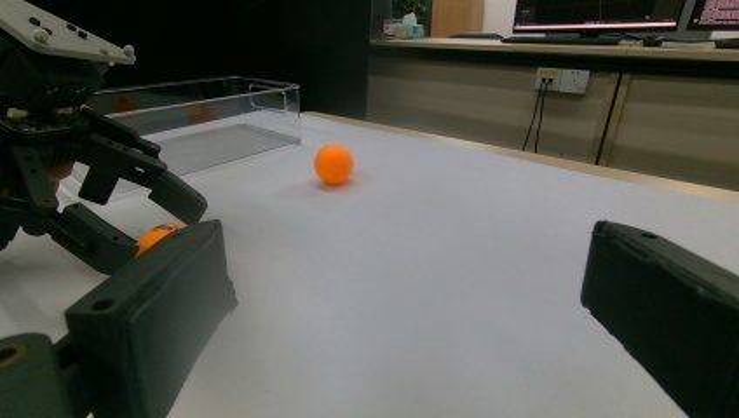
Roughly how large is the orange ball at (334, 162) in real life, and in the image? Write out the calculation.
True span ≈ 3.8 cm
Opposite edges: (320, 177), (347, 150)
Apparent span = √((347 - 320)² + (177 - 150)²) = 38 px
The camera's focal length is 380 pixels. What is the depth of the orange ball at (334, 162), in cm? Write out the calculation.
Depth = focal length · true span / apparent span = 380 · 3.8 / 38 = 38.0 cm
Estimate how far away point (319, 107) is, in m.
1.112
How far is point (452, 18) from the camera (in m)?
2.123
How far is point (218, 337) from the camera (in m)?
0.202
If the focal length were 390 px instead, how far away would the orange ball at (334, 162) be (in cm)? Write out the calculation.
Depth = focal length · true span / apparent span = 390 · 3.8 / 38 = 39.0 cm
